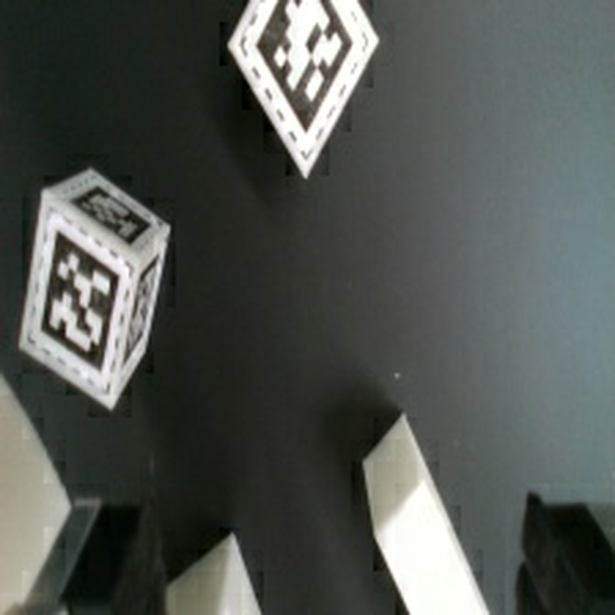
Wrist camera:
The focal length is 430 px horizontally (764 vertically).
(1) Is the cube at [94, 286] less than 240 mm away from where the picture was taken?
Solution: Yes.
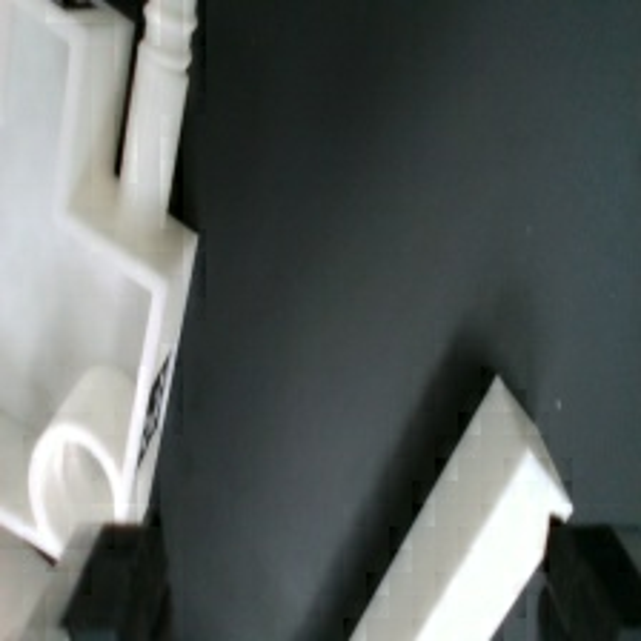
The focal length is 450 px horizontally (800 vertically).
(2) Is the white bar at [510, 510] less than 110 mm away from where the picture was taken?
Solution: No.
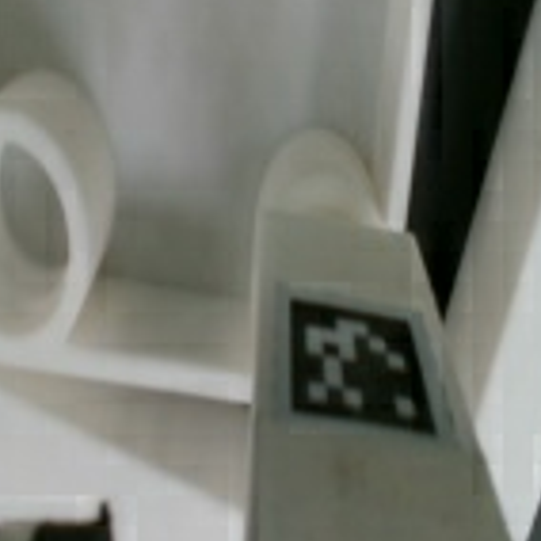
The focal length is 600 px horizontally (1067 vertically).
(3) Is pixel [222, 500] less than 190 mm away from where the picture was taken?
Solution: Yes.
